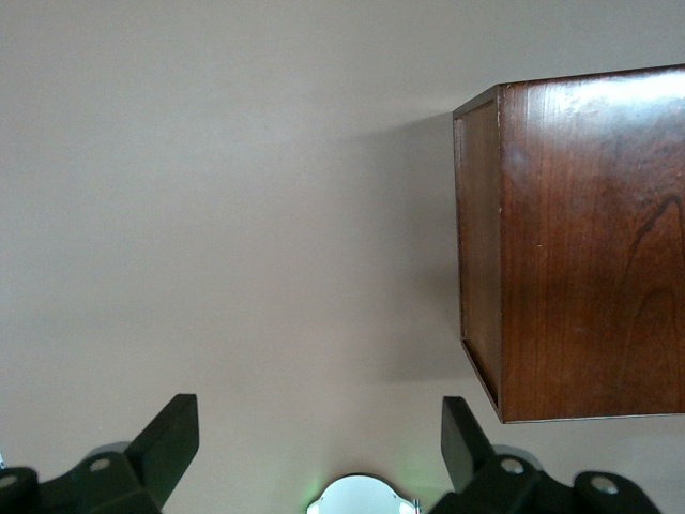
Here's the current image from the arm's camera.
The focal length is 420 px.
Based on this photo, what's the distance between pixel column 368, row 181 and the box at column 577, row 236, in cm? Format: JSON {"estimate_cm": 29.3}
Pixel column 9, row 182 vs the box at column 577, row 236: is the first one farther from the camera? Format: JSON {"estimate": true}
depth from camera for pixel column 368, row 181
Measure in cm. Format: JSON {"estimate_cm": 59.9}
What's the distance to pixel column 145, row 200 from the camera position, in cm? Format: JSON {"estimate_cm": 62.3}
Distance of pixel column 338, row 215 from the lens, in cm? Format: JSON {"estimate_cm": 61.3}
